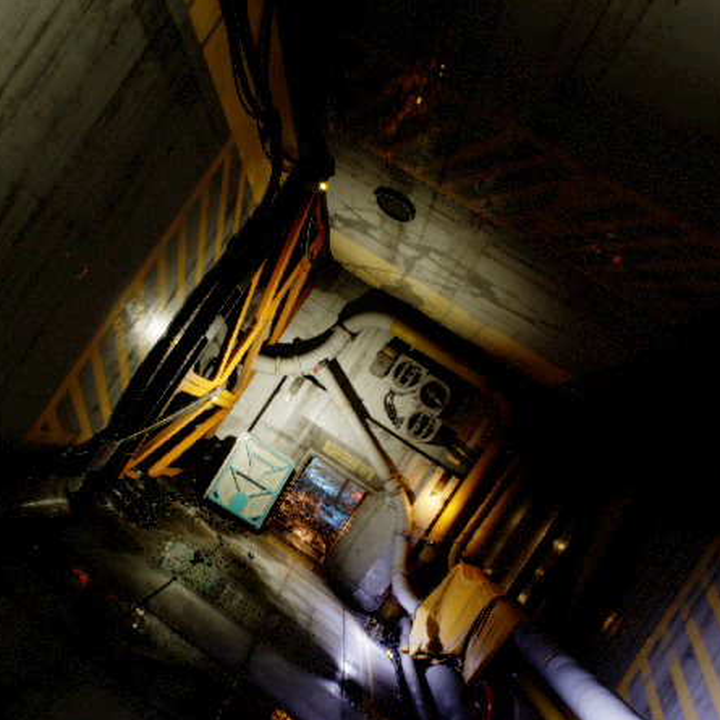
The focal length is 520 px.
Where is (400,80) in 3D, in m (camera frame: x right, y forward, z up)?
(0.44, 6.88, 3.40)

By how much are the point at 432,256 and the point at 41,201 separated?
7.71m

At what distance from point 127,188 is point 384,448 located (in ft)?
31.8

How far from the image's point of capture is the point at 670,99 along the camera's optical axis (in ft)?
17.1

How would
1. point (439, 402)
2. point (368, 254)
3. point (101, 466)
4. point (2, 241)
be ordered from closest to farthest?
point (2, 241) → point (101, 466) → point (368, 254) → point (439, 402)

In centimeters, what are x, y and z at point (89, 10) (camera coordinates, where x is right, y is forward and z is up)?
(-194, 375, 246)

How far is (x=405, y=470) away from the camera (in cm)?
1333

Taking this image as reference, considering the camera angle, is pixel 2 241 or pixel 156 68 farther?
pixel 156 68

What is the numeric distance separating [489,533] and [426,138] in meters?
8.96

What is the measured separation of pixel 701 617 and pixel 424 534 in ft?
21.3

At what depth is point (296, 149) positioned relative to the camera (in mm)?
8337

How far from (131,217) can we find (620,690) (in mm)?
8698

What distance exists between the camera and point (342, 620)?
10.5 meters

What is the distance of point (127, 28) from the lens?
163 inches

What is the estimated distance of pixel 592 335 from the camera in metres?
9.84

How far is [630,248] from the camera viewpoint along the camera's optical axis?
723 cm

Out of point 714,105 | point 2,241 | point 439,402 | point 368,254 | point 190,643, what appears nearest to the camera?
point 2,241

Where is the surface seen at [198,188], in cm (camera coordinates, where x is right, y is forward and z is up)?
(-198, 629, 204)

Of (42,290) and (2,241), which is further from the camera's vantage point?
(42,290)

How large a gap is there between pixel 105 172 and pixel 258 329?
23.6 ft

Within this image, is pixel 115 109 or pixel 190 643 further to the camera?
pixel 190 643

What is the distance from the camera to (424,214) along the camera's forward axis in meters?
9.43

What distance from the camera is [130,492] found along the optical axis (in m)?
9.20
